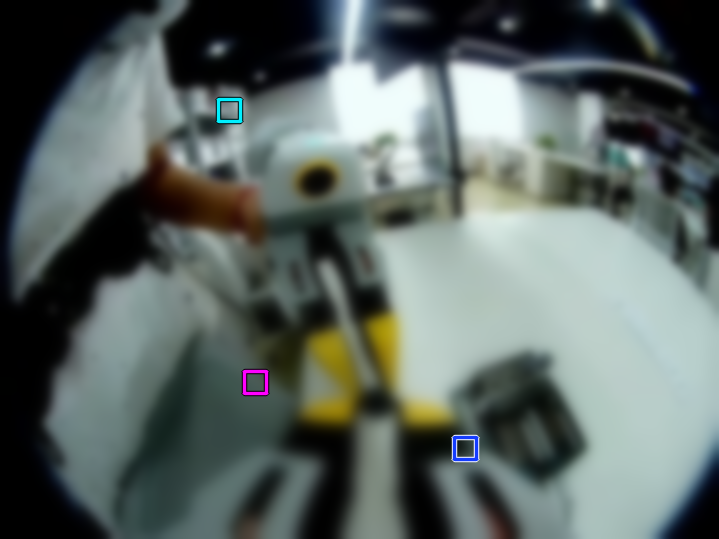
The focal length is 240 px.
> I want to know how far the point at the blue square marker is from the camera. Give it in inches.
About 2.4 inches
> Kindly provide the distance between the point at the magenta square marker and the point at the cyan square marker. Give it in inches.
About 116.7 inches
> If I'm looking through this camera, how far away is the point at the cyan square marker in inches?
About 70.5 inches
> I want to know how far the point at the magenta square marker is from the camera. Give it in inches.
About 9.8 inches
